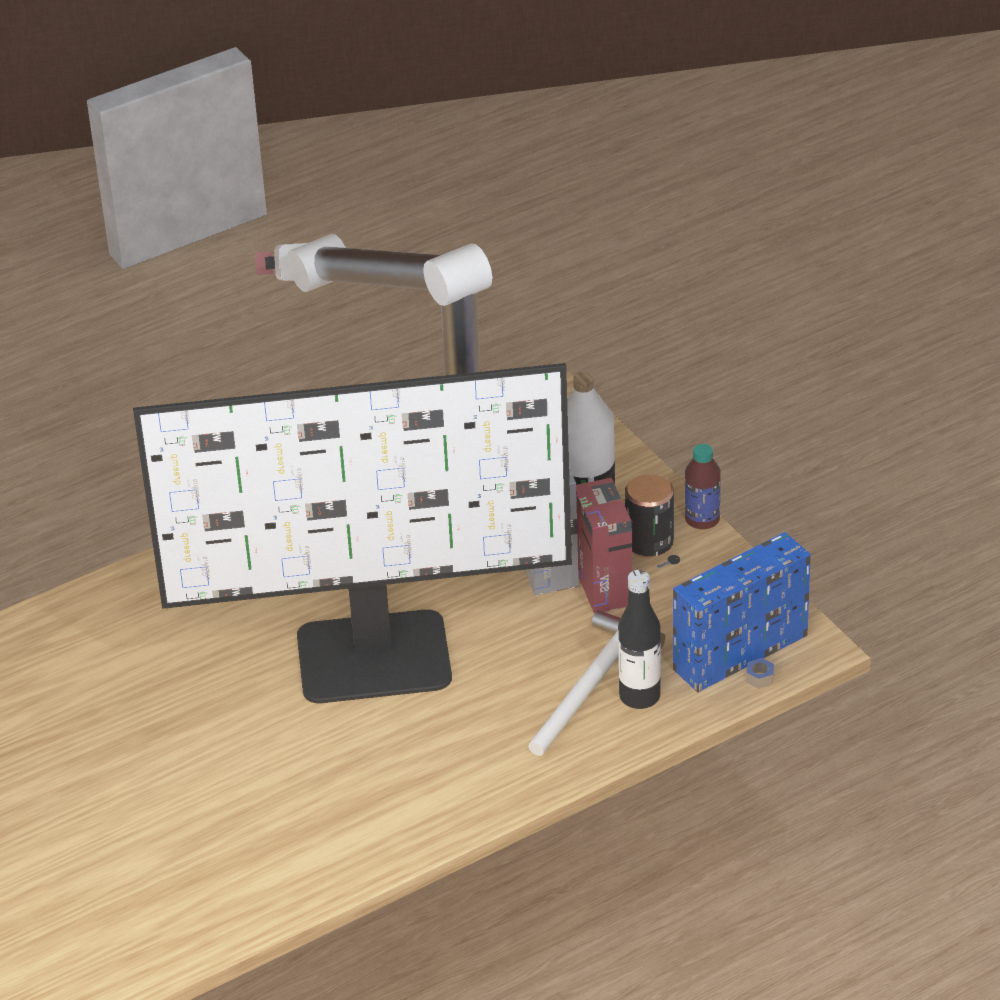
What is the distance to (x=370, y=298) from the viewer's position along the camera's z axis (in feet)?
21.23

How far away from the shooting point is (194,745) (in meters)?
4.46

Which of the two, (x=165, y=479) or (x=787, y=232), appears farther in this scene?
(x=787, y=232)

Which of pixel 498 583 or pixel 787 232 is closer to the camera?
pixel 498 583

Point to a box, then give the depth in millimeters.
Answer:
[740, 611], 4457 millimeters

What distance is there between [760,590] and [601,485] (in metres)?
0.31

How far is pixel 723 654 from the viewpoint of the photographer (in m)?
4.49

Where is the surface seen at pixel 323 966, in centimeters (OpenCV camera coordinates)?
(-29.1, 76.8, 509.9)

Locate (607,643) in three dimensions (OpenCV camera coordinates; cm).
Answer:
(15.8, 21.1, 456.3)

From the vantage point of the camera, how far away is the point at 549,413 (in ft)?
14.16

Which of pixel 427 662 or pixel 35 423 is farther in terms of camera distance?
pixel 35 423

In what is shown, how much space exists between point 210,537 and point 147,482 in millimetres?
137

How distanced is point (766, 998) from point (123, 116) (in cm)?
240.4

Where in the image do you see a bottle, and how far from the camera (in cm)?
(702, 489), 472.3 cm

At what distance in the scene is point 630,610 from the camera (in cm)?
438.4

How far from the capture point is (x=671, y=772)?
540.5cm

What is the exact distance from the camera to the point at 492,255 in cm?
657.0

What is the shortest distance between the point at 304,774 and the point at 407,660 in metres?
0.26

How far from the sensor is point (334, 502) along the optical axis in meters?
4.37
